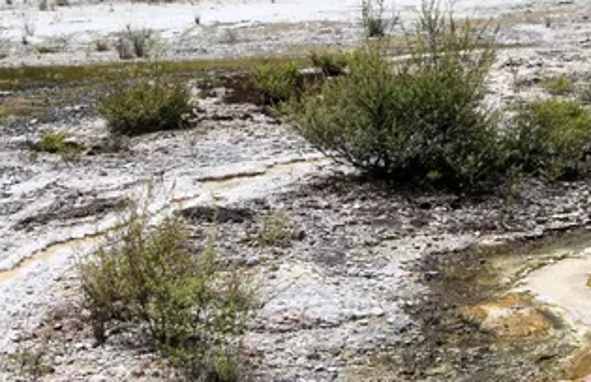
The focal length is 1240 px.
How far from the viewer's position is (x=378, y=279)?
7.42m

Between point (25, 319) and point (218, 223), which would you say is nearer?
point (25, 319)

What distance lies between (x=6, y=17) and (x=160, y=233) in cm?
1496

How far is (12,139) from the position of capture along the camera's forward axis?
11.4 meters

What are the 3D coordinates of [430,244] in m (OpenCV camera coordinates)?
(0.89, 0.35, 8.15)

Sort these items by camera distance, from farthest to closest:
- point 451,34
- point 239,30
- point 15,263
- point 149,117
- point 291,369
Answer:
point 239,30
point 149,117
point 451,34
point 15,263
point 291,369

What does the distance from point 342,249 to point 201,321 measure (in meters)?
1.78

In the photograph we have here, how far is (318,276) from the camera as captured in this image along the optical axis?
7.37 metres

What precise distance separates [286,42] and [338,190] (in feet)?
28.5

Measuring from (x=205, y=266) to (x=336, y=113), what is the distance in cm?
316

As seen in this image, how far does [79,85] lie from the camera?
48.1 ft

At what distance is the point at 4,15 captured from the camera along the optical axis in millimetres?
21411

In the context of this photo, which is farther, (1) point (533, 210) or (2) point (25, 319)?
(1) point (533, 210)

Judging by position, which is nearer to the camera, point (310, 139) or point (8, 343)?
point (8, 343)

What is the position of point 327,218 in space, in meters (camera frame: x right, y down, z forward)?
(0.22, 0.19, 8.61)

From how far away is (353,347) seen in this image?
6372 mm

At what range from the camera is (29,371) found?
5.96 m

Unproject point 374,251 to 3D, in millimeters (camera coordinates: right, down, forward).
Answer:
(504, 390, 7956)

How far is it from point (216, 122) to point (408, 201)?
336 centimetres

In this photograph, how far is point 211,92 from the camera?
1376 cm

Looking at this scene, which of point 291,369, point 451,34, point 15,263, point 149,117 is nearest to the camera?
point 291,369

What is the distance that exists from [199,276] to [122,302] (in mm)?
508

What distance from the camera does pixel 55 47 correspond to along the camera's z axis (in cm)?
1776
